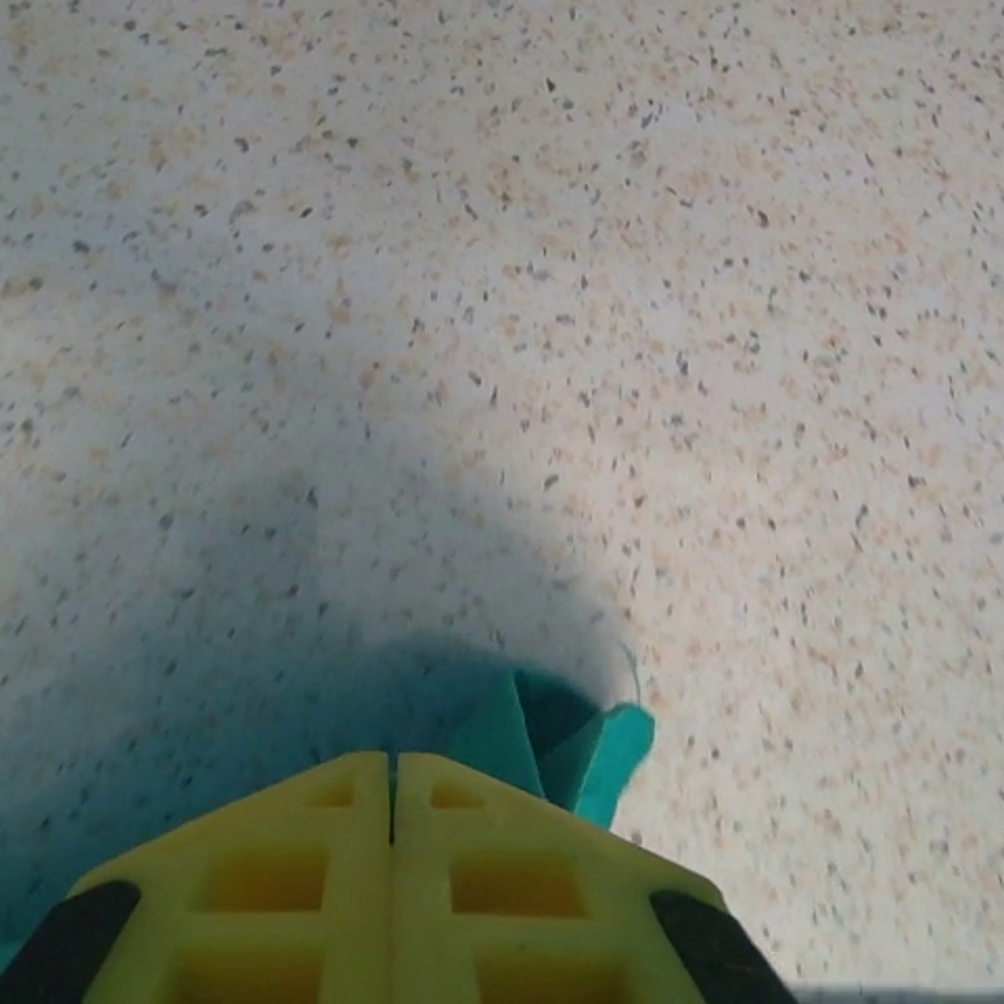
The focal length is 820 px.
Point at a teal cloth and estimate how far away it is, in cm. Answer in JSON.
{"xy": [595, 762], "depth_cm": 18.2}
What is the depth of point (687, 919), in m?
0.06
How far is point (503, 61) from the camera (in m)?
0.20
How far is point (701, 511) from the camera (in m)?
0.20
